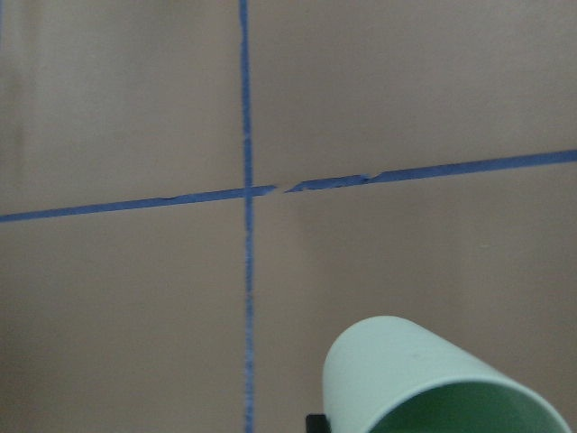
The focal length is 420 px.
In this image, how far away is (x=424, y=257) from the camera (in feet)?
1.235

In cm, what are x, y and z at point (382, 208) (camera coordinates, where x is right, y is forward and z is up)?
(8.8, 39.3, 0.6)

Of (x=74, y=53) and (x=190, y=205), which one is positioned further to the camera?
(x=74, y=53)

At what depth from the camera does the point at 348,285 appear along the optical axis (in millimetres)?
397

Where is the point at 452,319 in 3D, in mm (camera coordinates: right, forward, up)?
(142, 363, -91)

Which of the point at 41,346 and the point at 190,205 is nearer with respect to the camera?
the point at 190,205

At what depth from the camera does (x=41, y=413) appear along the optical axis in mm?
506

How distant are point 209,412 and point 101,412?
0.465 ft

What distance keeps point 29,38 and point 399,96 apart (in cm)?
52.3

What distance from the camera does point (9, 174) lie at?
567 millimetres

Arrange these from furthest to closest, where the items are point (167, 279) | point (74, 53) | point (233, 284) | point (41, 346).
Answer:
1. point (74, 53)
2. point (41, 346)
3. point (167, 279)
4. point (233, 284)

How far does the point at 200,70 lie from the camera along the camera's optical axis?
0.478 metres

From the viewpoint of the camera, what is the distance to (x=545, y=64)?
0.359 m

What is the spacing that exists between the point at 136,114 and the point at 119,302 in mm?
225

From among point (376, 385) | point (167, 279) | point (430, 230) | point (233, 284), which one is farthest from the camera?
point (167, 279)

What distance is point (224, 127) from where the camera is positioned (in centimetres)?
46.1

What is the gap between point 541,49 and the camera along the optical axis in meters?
0.361

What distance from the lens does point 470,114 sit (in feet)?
1.232

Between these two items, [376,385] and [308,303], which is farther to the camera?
[308,303]

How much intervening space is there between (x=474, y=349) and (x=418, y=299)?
0.060m

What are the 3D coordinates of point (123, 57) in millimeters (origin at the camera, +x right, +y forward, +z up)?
(-207, 519, 197)

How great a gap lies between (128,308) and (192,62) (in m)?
0.294

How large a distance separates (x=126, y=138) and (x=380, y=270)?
13.26 inches
